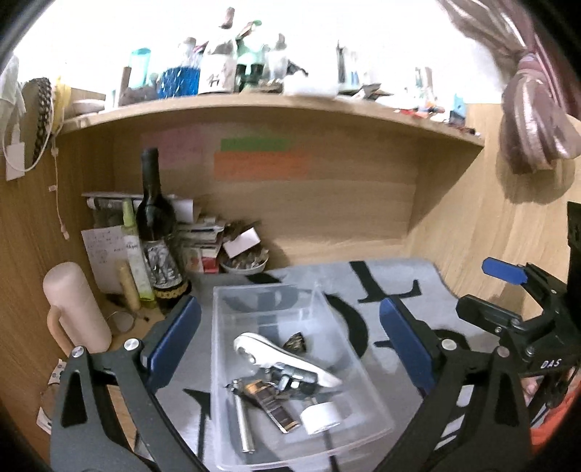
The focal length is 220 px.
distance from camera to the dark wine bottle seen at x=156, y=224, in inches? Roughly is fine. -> Looks like 11 inches.
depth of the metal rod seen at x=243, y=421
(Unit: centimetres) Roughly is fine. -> 19 centimetres from the camera.
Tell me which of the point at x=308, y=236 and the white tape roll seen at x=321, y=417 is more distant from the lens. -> My answer is the point at x=308, y=236.
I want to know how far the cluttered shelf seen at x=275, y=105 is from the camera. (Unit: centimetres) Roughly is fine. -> I'd estimate 24 centimetres.
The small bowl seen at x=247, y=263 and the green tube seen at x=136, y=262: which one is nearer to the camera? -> The green tube sits closer.
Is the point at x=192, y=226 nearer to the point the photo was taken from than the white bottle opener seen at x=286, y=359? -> no
